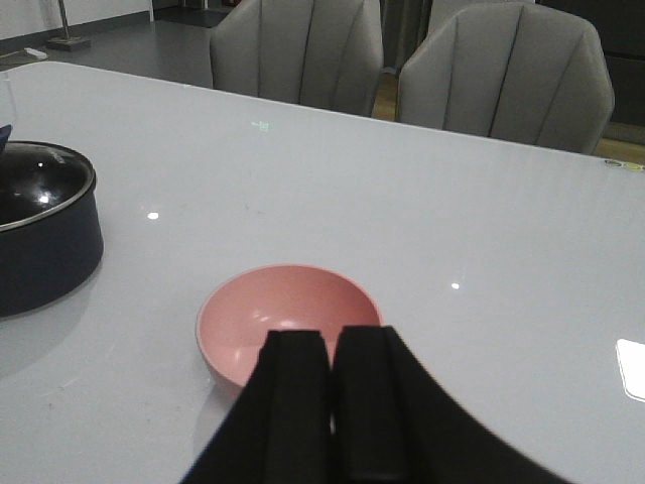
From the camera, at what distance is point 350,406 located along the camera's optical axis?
9.1 centimetres

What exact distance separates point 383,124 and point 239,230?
17.11 inches

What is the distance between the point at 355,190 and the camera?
0.672 meters

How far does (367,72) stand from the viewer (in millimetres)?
1228

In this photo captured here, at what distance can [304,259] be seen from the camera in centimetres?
52.6

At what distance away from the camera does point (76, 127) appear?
77.8 cm

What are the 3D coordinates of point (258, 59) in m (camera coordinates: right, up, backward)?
(-0.167, 0.470, -1.375)

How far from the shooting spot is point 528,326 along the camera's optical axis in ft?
1.524

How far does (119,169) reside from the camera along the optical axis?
2.192ft

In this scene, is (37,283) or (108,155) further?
(108,155)

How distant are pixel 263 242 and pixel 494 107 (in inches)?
35.37

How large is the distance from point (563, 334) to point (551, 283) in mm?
79

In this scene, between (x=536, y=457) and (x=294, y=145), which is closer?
(x=536, y=457)

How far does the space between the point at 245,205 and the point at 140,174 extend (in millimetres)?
159

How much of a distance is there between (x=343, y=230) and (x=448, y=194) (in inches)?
7.34

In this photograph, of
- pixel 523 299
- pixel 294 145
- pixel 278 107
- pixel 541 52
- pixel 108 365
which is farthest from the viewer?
pixel 541 52

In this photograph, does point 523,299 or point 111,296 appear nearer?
point 111,296

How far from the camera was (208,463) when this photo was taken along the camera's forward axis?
0.243 ft

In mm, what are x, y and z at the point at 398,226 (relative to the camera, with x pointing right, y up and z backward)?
(96, 5, -599)

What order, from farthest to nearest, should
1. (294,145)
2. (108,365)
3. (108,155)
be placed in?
(294,145)
(108,155)
(108,365)

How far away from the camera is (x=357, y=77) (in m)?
1.257

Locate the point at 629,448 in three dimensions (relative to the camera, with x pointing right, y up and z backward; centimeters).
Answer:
(22.5, -15.7, -36.1)

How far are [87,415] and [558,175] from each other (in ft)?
2.291
